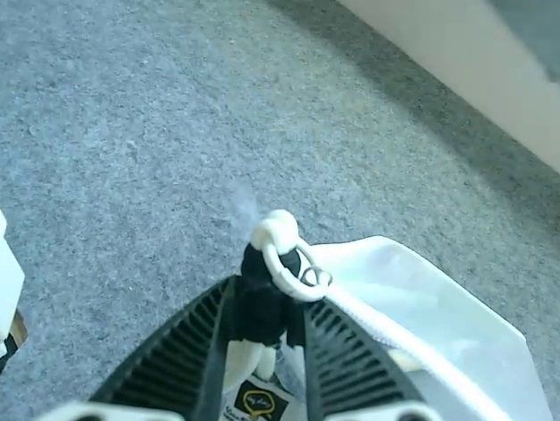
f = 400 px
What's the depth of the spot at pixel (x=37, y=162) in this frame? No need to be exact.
12 inches
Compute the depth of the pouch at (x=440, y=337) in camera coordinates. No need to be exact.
11 inches
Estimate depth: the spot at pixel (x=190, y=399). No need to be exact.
3 inches
